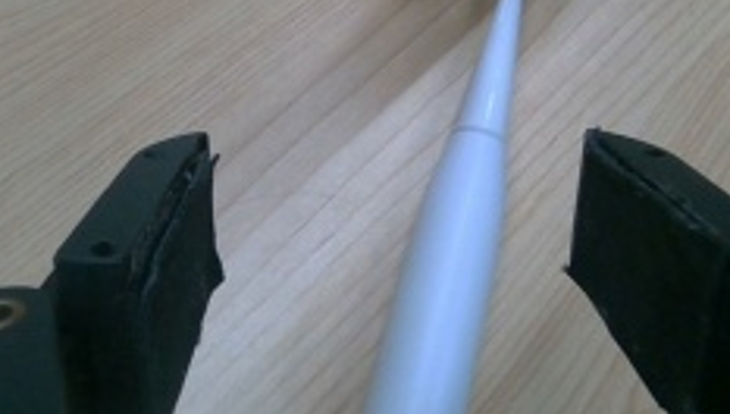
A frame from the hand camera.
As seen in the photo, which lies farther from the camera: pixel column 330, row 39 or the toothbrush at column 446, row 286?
pixel column 330, row 39
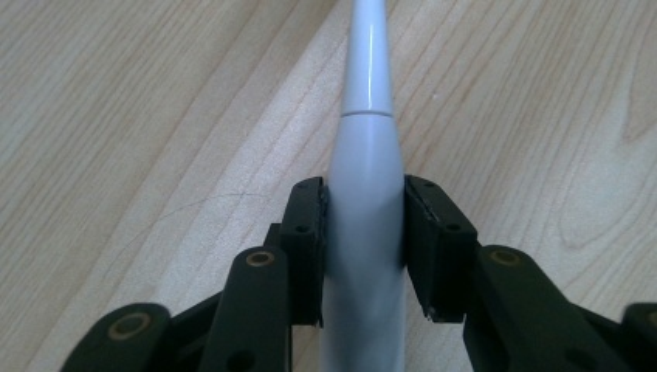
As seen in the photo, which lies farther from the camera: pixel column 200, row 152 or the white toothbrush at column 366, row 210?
pixel column 200, row 152
